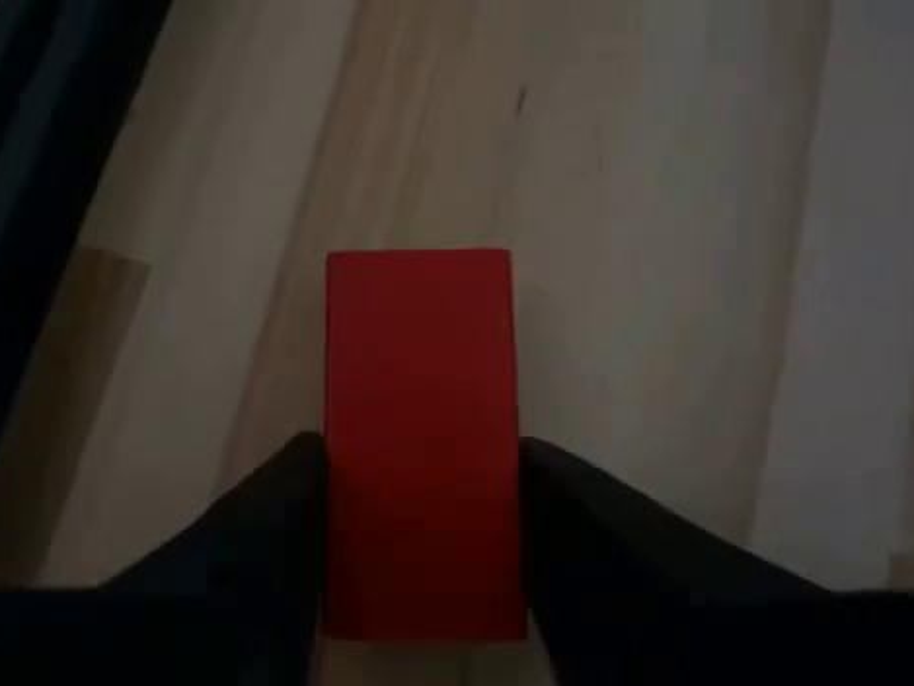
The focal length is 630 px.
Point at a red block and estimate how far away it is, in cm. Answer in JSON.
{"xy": [421, 439], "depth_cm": 9.3}
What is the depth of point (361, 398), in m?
0.094
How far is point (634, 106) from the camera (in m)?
0.113
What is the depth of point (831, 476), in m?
0.099
